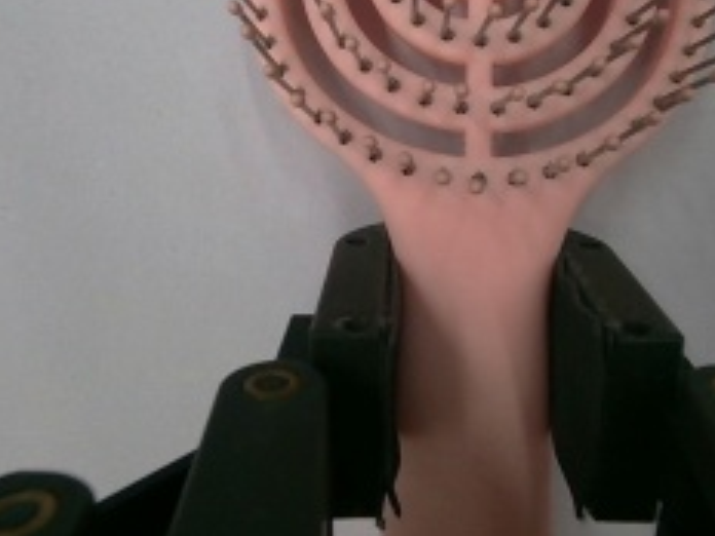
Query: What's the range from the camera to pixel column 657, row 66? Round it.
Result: 8 centimetres
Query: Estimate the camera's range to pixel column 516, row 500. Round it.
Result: 8 centimetres
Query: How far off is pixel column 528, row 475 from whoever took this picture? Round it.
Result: 8 centimetres
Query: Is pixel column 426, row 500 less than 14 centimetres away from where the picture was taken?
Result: yes
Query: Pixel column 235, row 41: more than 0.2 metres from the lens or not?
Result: no
